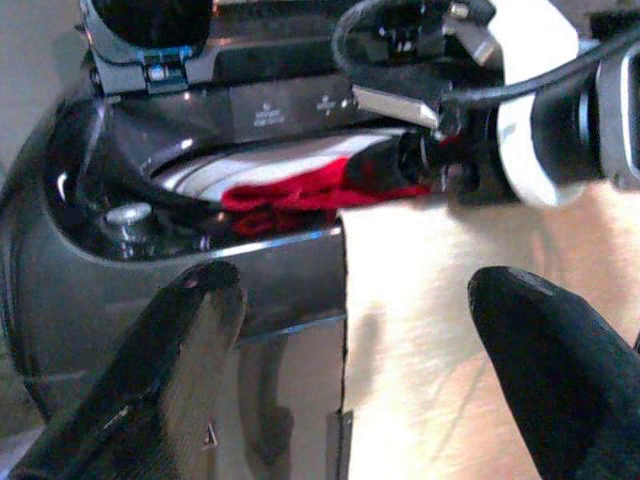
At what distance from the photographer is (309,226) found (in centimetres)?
20.4

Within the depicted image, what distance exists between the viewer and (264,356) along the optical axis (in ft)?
0.717

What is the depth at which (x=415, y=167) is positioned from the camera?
0.203 metres

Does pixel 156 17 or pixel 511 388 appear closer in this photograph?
pixel 511 388

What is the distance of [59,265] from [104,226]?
0.117ft

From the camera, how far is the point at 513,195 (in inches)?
6.97

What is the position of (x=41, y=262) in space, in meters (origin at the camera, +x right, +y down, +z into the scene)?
(-0.136, 0.009, 0.192)

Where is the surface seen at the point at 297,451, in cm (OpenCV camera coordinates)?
(-1.9, 13.5, 26.3)

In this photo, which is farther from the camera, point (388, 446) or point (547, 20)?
point (388, 446)

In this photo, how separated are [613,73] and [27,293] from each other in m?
0.259

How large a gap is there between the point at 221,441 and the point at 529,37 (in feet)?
0.843

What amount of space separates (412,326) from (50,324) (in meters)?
0.188

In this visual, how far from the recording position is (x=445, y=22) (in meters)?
0.168

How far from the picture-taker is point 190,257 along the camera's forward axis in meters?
0.194

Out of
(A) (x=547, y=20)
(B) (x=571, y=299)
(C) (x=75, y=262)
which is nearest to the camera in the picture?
(B) (x=571, y=299)

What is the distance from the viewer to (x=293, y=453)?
264mm

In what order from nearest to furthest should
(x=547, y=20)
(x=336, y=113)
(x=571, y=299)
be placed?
(x=571, y=299), (x=547, y=20), (x=336, y=113)

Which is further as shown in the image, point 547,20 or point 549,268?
point 549,268

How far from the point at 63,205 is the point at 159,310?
0.594 feet

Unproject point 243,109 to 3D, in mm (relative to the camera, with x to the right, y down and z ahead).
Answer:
(-108, -174, 528)

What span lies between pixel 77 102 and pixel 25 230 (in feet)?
0.773

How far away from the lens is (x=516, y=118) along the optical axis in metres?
0.152

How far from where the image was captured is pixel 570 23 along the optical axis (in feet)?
0.504
